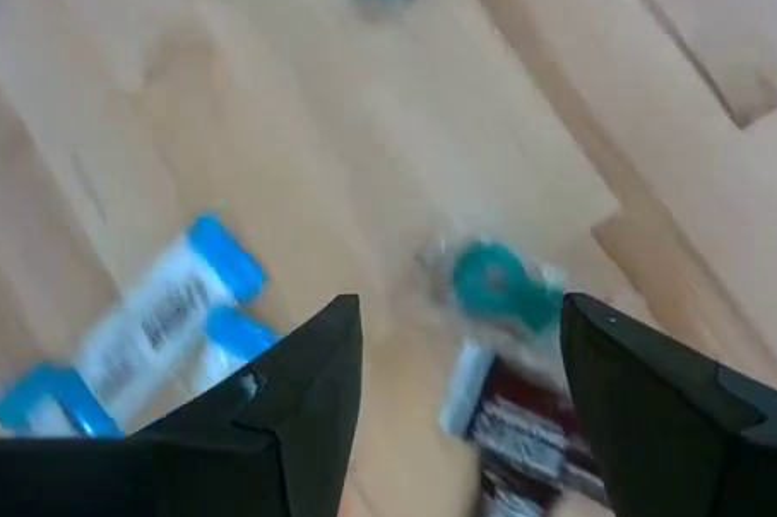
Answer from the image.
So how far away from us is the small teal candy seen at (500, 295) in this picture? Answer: 19.2 cm
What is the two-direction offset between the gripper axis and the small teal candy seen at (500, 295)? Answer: 1.6 cm right, then 3.3 cm down
